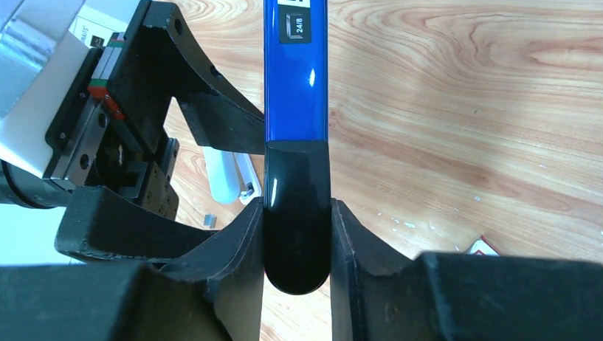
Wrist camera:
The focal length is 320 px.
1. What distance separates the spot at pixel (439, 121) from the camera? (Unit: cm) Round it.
25 centimeters.
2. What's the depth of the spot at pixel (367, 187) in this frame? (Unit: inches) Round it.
11 inches.
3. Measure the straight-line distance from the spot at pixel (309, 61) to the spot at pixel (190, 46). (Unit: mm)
73 millimeters.
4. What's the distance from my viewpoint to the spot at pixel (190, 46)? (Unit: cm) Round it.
16 centimeters.
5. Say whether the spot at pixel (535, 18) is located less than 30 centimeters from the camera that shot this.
Yes.
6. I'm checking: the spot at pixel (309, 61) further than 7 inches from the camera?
No.
